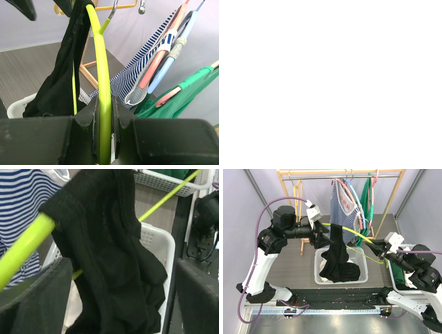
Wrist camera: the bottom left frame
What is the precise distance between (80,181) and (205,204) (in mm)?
502

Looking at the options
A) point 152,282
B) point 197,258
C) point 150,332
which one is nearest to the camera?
point 152,282

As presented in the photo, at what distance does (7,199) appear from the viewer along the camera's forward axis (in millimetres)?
311

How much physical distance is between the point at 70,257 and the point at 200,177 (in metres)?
0.634

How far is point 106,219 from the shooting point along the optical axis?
16.9 cm

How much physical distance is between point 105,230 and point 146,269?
116mm

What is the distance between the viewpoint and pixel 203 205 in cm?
56.0

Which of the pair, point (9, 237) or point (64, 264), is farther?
point (9, 237)

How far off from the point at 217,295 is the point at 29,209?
1.058ft

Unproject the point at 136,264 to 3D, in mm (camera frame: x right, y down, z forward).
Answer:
(27, 12, 241)

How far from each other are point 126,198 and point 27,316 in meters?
0.100

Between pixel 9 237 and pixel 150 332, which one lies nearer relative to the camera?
pixel 9 237

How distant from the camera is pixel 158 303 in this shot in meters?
0.482

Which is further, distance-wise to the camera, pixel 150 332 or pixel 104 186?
pixel 150 332

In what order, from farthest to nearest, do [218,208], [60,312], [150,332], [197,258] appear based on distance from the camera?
[197,258] → [218,208] → [150,332] → [60,312]

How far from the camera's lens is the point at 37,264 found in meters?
0.591

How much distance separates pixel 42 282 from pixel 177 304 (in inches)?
21.65

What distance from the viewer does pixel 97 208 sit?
0.486ft

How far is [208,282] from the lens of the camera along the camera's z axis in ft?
0.322

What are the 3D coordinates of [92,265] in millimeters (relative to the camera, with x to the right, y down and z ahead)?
(-11, 9, 168)

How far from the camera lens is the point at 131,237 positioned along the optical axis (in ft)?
0.711

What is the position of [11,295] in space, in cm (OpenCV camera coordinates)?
(-3.5, 1.6, 9.0)

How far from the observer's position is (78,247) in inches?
5.73
